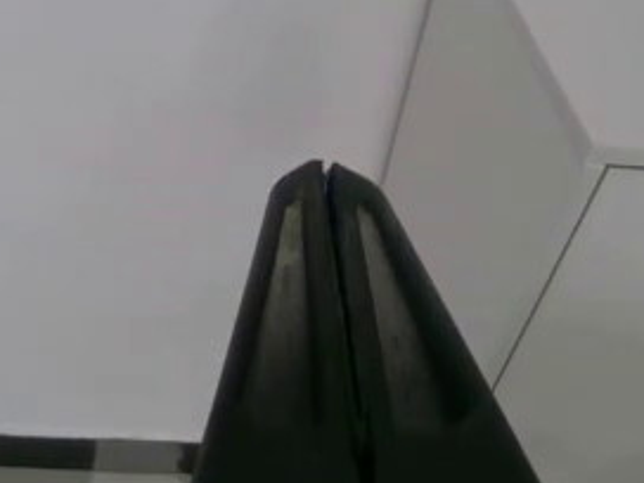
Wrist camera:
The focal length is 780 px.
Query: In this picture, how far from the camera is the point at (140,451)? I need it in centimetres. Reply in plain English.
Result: 91.9 cm.
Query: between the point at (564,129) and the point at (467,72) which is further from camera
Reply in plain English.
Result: Probably the point at (467,72).
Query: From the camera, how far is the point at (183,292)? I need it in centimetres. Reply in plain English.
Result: Approximately 74.7 cm.
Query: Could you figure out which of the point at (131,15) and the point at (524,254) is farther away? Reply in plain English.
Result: the point at (131,15)
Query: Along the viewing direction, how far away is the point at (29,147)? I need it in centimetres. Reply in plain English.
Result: 61.6 cm or so.
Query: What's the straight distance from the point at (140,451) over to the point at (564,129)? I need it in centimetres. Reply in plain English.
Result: Approximately 73.0 cm.
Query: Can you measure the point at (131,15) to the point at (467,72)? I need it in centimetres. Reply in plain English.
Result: Looks like 24.9 cm.
